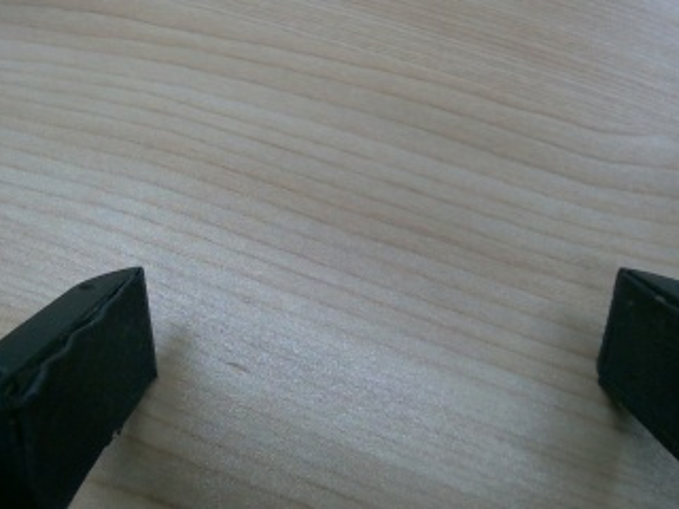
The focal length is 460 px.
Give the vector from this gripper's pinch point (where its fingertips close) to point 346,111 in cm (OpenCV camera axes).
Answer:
(-0.6, -4.6, 1.5)

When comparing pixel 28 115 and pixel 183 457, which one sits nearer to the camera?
pixel 183 457

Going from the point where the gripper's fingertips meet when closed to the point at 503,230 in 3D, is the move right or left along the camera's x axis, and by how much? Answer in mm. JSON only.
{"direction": "right", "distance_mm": 32}

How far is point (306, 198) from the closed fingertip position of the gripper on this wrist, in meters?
0.026

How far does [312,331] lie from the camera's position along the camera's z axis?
0.099 m

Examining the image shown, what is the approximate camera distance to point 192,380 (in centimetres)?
9.4

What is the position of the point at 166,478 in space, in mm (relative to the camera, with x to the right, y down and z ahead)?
(-33, 42, 86)

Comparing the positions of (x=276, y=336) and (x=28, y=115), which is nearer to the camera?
(x=276, y=336)

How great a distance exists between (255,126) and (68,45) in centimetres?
6.8

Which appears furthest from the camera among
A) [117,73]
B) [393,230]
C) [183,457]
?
[117,73]

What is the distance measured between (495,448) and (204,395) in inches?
2.29

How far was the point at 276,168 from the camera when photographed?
118mm

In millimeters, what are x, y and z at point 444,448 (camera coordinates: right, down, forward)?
(20, 37, 89)

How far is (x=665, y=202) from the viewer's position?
11.5 cm

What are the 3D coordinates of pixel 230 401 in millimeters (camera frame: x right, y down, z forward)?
(-22, 30, 93)

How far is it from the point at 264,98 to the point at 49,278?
72mm

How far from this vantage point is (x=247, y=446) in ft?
0.292

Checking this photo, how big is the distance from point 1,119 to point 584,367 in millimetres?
160

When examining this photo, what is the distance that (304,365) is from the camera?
9.6cm

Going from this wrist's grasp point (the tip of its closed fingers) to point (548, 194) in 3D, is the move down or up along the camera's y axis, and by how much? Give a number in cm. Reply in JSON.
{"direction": "up", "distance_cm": 2.2}

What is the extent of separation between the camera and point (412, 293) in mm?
103

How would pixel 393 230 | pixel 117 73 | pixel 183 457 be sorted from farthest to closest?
1. pixel 117 73
2. pixel 393 230
3. pixel 183 457

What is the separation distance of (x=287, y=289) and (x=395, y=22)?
9.5cm

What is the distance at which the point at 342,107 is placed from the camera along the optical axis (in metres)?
0.128

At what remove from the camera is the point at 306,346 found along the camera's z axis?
9.8cm

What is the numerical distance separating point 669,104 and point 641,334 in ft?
0.292

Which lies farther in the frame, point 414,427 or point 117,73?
point 117,73
